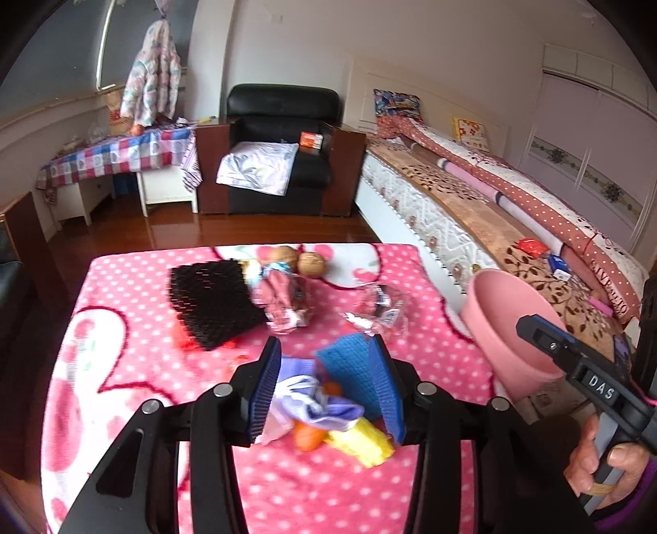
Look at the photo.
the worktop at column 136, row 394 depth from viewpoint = 16.8 cm.
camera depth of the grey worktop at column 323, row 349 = Not in frame.
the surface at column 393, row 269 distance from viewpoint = 37.2 cm.
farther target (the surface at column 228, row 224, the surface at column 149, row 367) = The surface at column 228, row 224.
